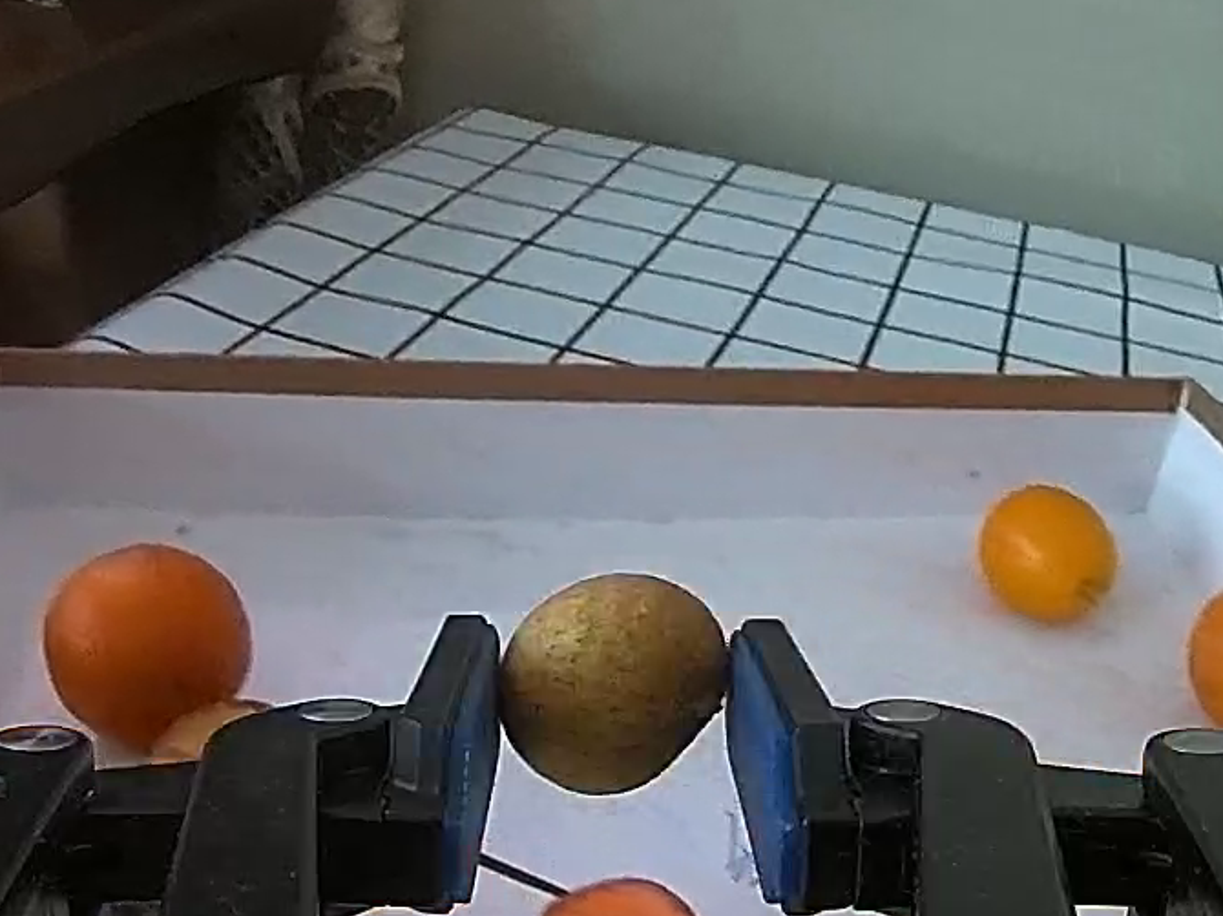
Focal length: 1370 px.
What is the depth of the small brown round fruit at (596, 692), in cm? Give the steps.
Physical span ≈ 2.4 cm
Edge pixels: (531, 766), (686, 591)
Apparent span = √((686 - 531)² + (766 - 591)²) = 234 px
Depth = focal length · physical span / apparent span = 1370 · 2.4 / 234 = 14.1 cm
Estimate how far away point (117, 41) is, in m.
0.50
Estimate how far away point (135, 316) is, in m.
0.44
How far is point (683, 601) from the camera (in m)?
0.14
